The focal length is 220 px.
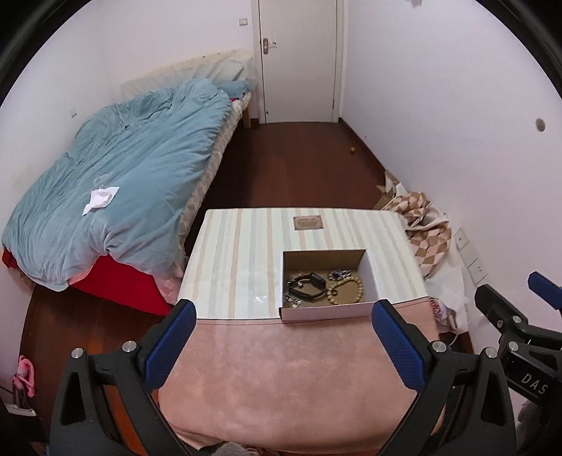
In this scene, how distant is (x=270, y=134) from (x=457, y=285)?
6.728 ft

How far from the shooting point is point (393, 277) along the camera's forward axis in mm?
449

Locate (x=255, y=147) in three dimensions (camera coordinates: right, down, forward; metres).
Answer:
(-0.241, -0.821, 1.828)

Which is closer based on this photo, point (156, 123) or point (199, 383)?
point (199, 383)

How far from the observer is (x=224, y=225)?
0.565 meters

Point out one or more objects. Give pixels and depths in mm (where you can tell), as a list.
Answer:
- open cardboard box (325,312): 365 mm
- black watch (306,285): 445 mm
- wooden bead bracelet (346,289)
- pink cloth (292,372): 329 mm

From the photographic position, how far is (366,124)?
5.279 feet

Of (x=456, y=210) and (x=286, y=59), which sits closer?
(x=456, y=210)

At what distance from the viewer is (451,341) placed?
650mm

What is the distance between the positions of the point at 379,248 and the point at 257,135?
1916mm

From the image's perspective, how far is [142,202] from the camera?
44.0cm

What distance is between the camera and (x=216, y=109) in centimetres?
96.5

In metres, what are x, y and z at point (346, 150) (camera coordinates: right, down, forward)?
(0.578, -0.793, 1.777)

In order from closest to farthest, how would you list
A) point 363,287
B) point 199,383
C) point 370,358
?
point 199,383 → point 370,358 → point 363,287

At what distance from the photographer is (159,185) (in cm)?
48.7

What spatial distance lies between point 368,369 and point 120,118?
87.28 inches

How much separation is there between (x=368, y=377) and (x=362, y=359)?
0.038m

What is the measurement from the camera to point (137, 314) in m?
0.832
